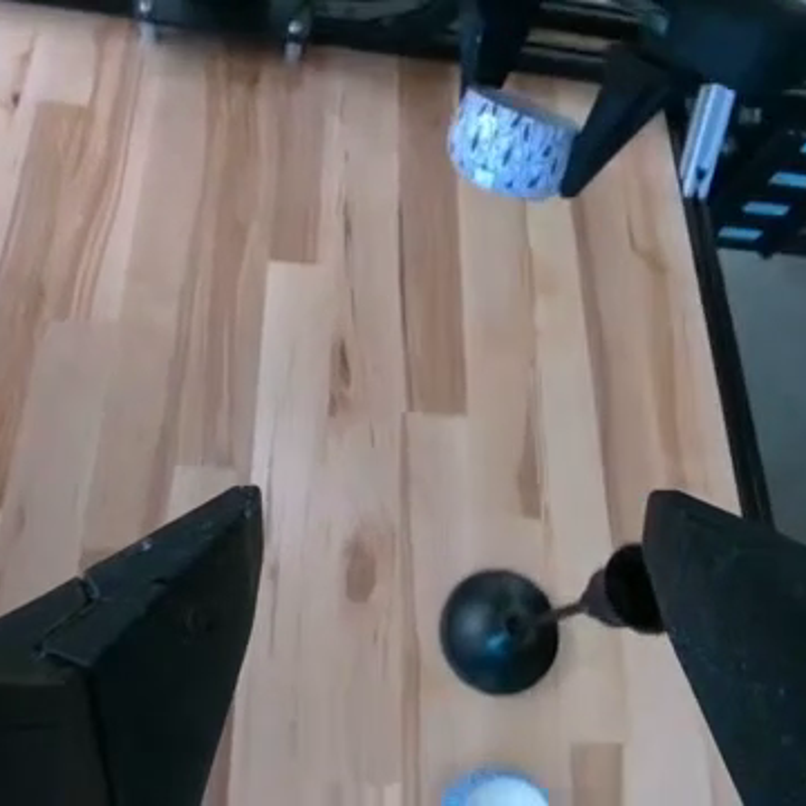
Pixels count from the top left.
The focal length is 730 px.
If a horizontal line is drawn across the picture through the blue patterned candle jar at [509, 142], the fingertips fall below it.
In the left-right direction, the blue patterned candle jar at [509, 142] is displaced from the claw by 41 millimeters to the right.
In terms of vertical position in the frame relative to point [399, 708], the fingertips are further up.
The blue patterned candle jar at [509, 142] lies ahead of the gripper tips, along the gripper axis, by 245 millimeters.
